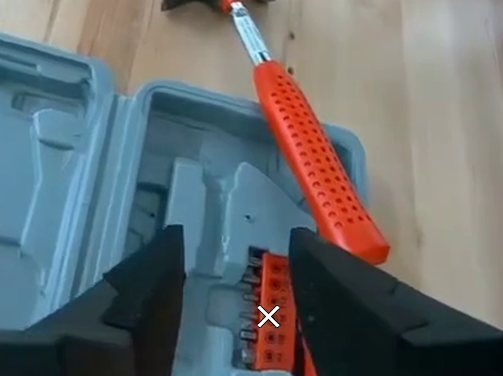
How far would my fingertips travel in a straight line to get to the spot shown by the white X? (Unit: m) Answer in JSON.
{"estimate_m": 0.080}
